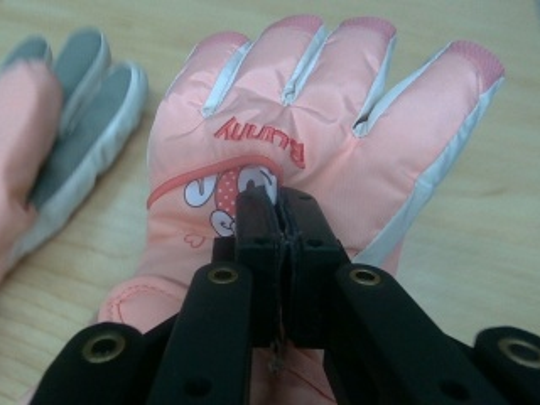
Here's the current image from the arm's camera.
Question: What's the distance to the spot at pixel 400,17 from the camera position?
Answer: 11.2 inches

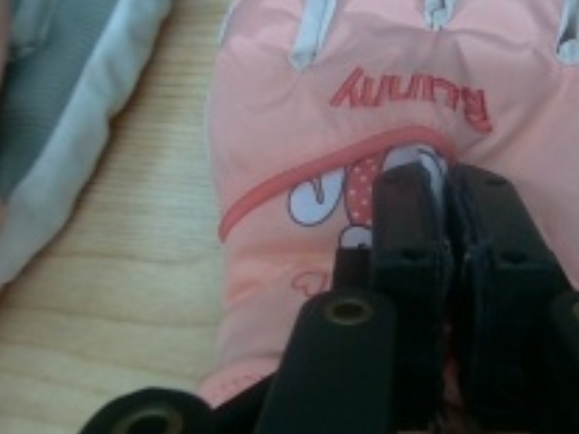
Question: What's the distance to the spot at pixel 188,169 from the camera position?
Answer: 6.6 inches

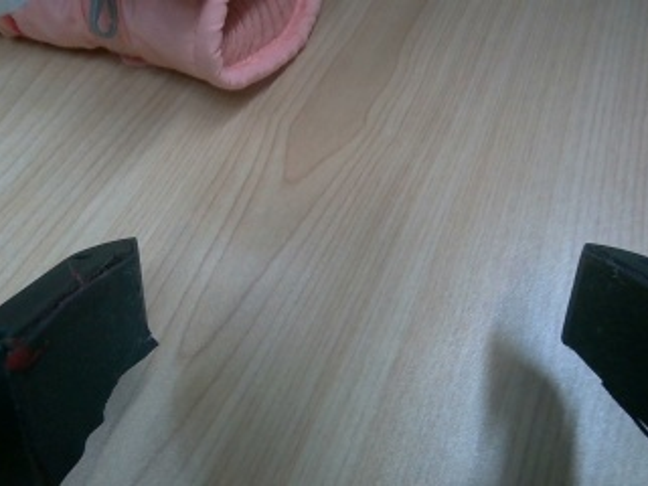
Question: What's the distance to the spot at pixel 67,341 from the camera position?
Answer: 2.5 inches

